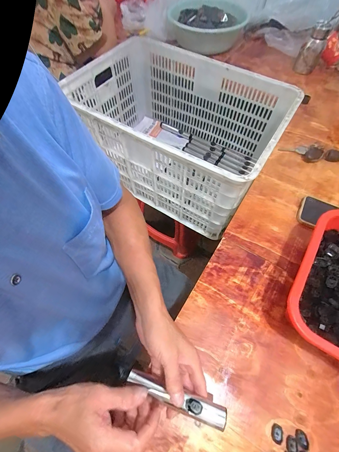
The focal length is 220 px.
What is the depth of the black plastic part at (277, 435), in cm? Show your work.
Endpoints: (277, 423), (276, 444)
True size ≈ 3.1 cm
Apparent size = √((277 - 276)² + (444 - 423)²) = 21 px
Distance from the camera = focal length · true size / apparent size = 220 · 3.1 / 21 = 32.5 cm
